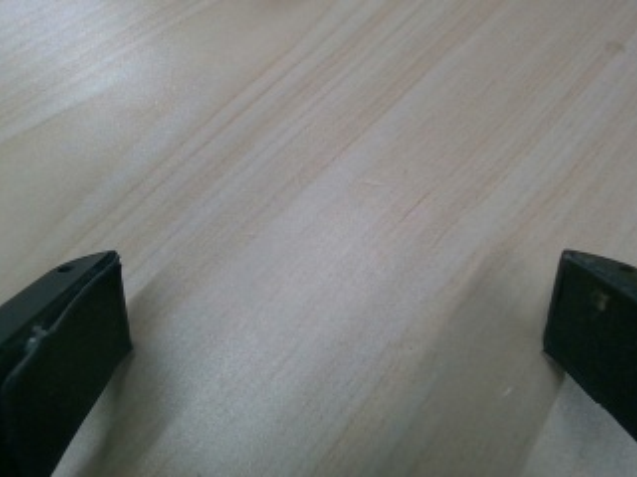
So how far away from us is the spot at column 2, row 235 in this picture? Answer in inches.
4.3 inches

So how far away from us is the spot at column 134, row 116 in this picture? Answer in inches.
5.1 inches

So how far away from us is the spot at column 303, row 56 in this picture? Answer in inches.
5.6 inches

